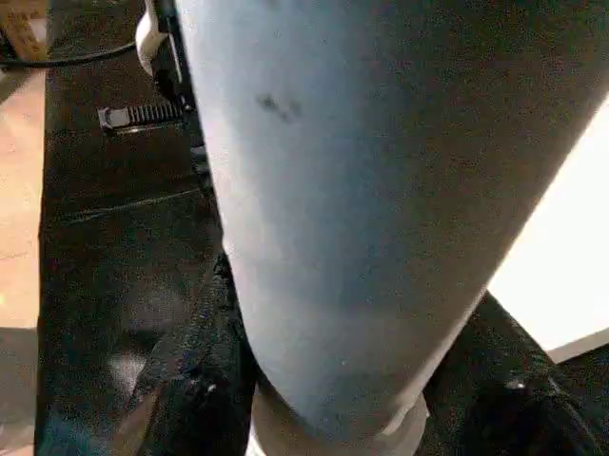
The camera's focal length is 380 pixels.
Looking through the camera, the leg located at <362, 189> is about 1.8 in away.
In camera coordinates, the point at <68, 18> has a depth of 16.4 in.
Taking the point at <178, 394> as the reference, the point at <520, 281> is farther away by 5.7 in.
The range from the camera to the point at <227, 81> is 1.7 in.
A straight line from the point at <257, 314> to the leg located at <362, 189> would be 1.4 in long.
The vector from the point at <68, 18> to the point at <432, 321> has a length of 20.6 in.
